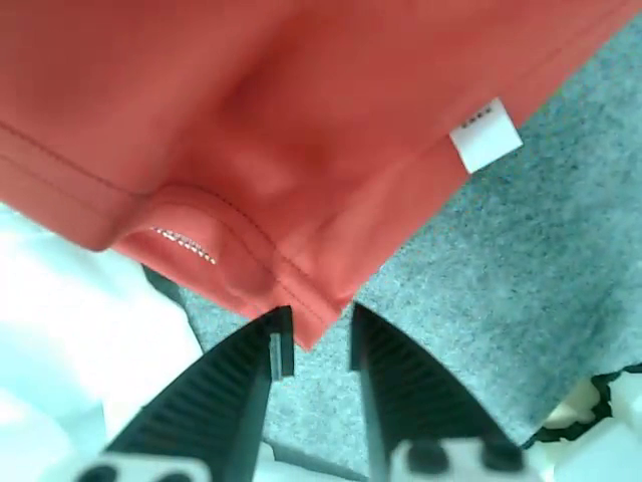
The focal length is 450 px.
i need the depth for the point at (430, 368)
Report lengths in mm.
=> 103 mm
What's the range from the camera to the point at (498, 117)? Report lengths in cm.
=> 12.2 cm
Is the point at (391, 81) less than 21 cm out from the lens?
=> yes
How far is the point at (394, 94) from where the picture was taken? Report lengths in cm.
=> 13.2 cm
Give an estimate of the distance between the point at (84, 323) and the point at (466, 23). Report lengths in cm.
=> 13.6 cm
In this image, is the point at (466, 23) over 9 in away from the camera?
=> no
